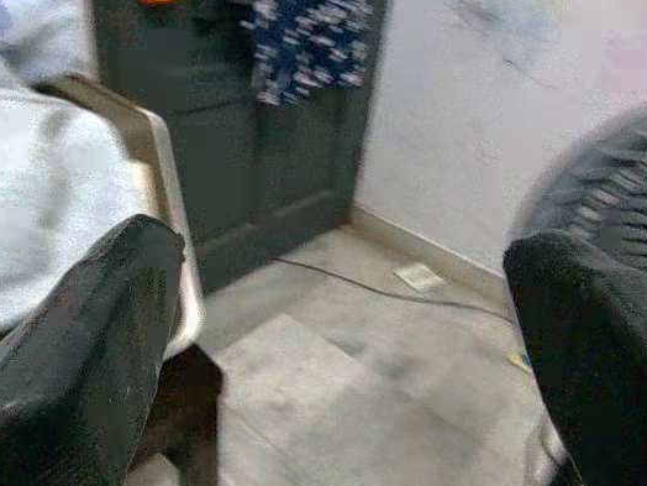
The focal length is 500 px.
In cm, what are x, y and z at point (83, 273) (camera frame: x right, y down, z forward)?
(-3.5, 0.4, 7.2)

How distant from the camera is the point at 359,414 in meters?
1.026

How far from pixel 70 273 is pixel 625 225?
0.367 metres

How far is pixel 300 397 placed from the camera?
1.042 m

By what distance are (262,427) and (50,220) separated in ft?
2.557

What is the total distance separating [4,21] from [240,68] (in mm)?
676

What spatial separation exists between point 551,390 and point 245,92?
3.394ft

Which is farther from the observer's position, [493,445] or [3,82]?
[493,445]

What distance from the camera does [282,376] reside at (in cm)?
108.1

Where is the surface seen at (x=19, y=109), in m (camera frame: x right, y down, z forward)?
(-0.191, -0.083, 0.305)

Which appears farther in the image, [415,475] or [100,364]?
[415,475]

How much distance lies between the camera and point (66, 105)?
1.092ft

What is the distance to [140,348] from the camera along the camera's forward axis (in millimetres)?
79

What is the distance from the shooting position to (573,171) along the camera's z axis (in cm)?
35.7

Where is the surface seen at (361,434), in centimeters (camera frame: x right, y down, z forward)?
(7.2, 36.9, 99.0)

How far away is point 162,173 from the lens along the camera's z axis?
0.369 metres

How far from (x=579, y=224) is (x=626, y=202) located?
1.28 inches

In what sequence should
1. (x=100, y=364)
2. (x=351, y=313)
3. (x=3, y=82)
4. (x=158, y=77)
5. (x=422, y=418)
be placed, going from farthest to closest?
(x=351, y=313) > (x=422, y=418) > (x=158, y=77) > (x=3, y=82) > (x=100, y=364)

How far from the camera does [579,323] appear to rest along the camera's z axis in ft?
0.256

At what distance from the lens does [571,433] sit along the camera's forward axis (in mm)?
83

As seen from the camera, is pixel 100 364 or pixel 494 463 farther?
pixel 494 463

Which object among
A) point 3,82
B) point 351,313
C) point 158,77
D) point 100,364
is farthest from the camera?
point 351,313

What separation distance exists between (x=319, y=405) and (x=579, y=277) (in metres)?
1.009
